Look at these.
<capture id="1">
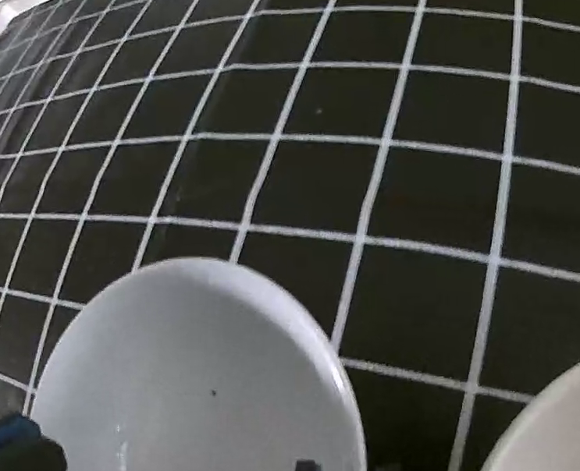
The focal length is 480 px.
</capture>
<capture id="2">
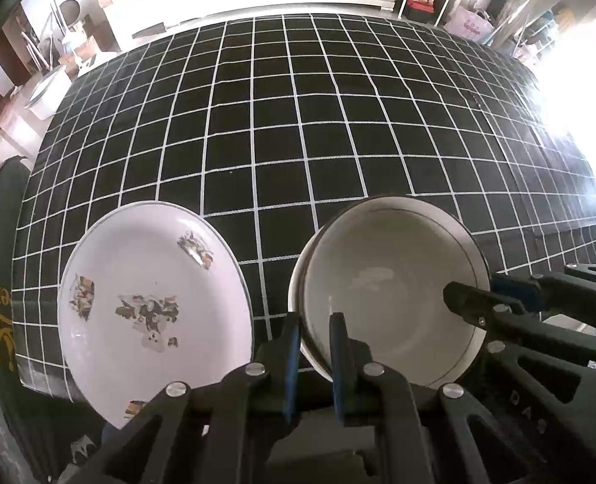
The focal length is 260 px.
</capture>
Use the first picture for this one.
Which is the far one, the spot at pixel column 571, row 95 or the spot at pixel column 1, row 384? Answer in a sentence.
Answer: Between the spot at pixel column 571, row 95 and the spot at pixel column 1, row 384, the greater distance from the camera belongs to the spot at pixel column 1, row 384.
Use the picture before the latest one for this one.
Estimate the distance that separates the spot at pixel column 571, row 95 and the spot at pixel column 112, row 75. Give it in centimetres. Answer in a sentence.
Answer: The real-world distance between the spot at pixel column 571, row 95 and the spot at pixel column 112, row 75 is approximately 27.2 cm.
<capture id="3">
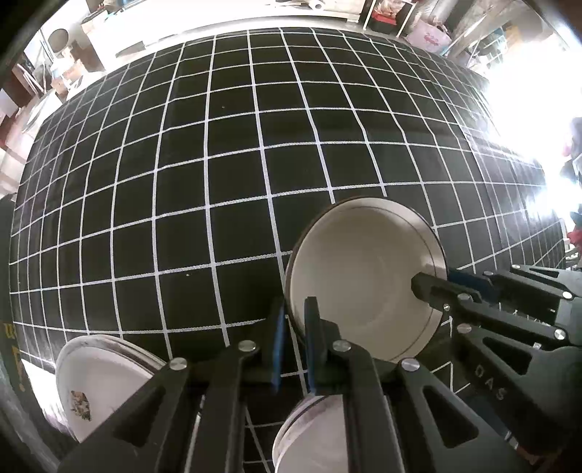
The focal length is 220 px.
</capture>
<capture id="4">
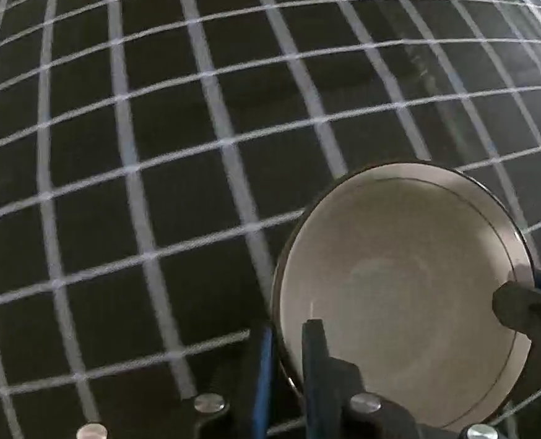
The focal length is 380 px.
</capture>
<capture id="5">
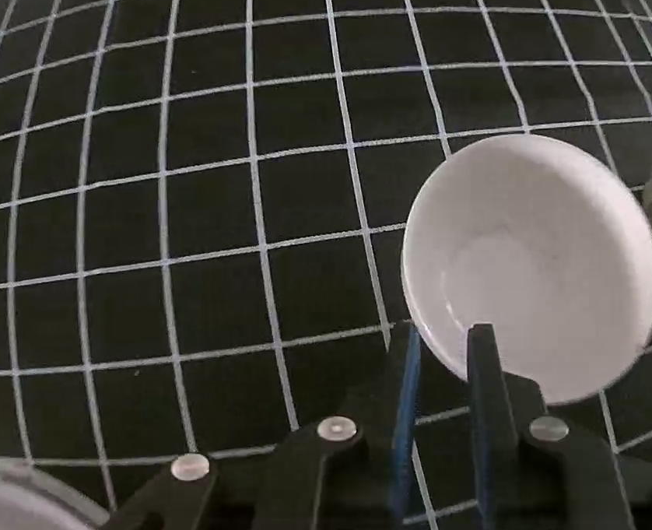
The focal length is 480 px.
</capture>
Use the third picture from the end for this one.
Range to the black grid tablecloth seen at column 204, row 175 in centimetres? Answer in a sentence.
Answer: Measured from the camera, the black grid tablecloth seen at column 204, row 175 is 16.7 cm away.
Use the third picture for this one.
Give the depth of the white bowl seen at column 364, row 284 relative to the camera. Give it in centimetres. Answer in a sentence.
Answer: The distance from the camera to the white bowl seen at column 364, row 284 is 14.3 cm.
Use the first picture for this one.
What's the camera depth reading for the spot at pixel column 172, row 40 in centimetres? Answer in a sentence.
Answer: In camera coordinates, the spot at pixel column 172, row 40 has a depth of 29.1 cm.
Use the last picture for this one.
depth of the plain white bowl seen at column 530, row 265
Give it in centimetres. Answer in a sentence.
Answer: Along the camera's viewing axis, the plain white bowl seen at column 530, row 265 is 21.0 cm out.
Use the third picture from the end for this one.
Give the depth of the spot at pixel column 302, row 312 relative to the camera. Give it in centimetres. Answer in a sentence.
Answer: The spot at pixel column 302, row 312 lies at roughly 12.1 cm from the camera.
